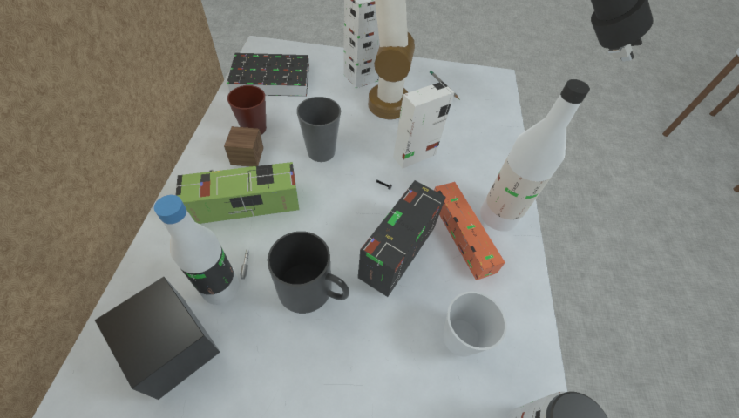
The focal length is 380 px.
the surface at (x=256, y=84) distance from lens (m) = 0.876
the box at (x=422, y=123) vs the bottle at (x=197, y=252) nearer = bottle
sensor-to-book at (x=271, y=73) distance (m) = 0.903
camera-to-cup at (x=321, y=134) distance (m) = 0.714
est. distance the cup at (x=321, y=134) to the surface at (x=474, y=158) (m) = 0.341
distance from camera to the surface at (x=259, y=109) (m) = 0.762
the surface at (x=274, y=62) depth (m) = 0.929
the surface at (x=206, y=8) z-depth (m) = 2.270
